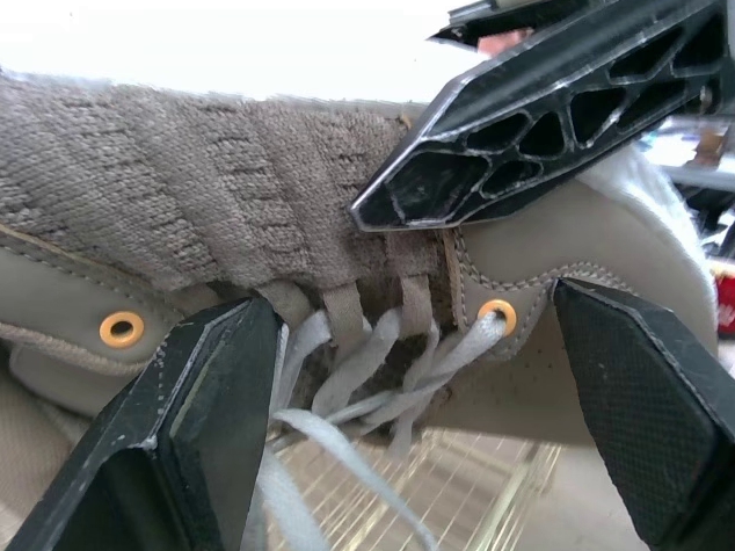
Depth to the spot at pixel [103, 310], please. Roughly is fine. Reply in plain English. In camera coordinates, the spot at pixel [103, 310] has a depth of 82mm.
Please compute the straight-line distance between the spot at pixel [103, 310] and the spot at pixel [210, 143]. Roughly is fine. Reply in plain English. distance from the spot at pixel [103, 310] to the spot at pixel [210, 143] is roughly 36mm
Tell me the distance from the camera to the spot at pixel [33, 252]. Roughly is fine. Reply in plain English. The spot at pixel [33, 252] has a depth from the camera of 73mm.
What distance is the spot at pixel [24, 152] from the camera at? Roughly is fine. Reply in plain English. Judging by eye, the spot at pixel [24, 152] is 67mm from the camera.
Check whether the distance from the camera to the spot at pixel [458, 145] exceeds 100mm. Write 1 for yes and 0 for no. 0
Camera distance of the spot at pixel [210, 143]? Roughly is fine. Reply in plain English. The spot at pixel [210, 143] lies at roughly 78mm from the camera.
